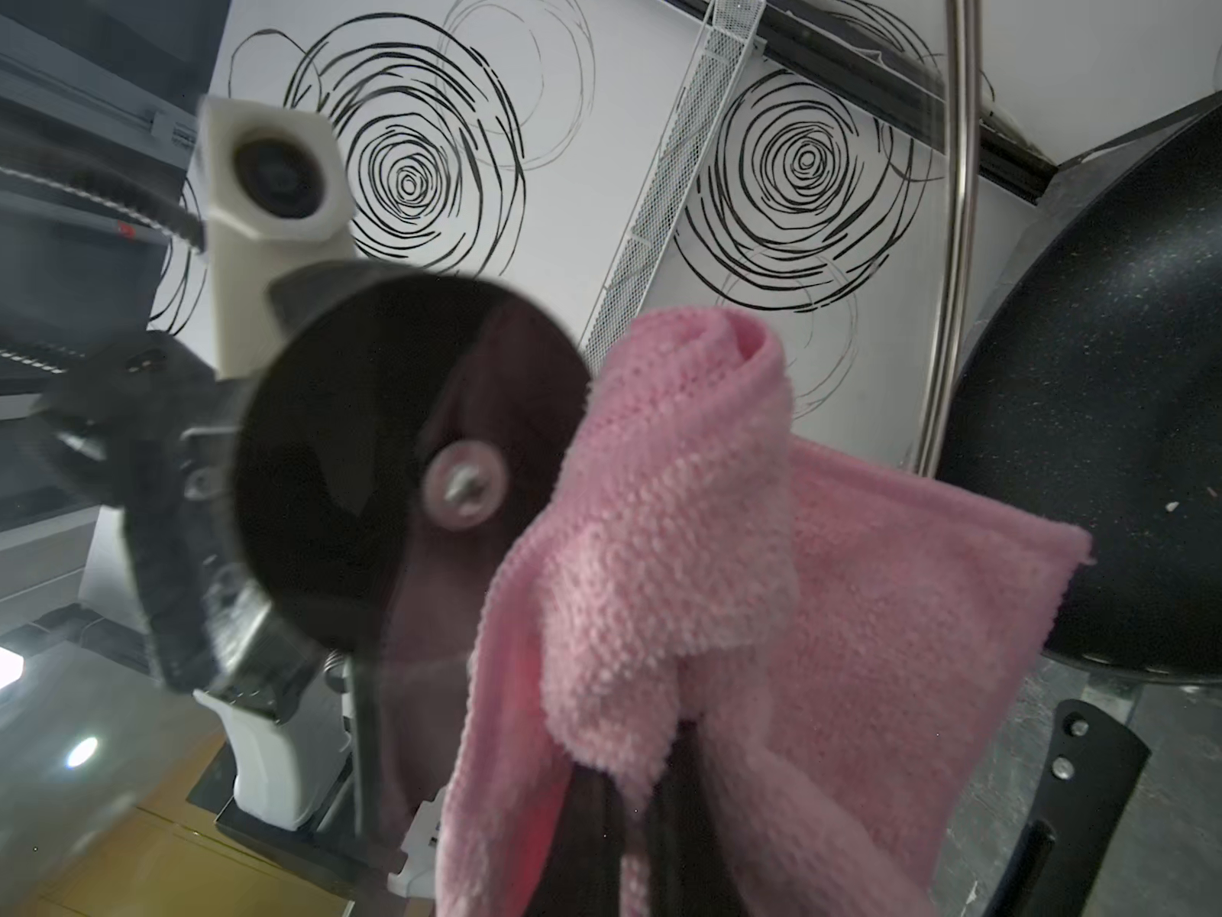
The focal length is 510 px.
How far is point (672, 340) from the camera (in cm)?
7.8
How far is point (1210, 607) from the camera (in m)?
0.260
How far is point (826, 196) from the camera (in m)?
0.625
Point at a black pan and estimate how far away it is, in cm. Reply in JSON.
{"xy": [1185, 397], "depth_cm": 31.6}
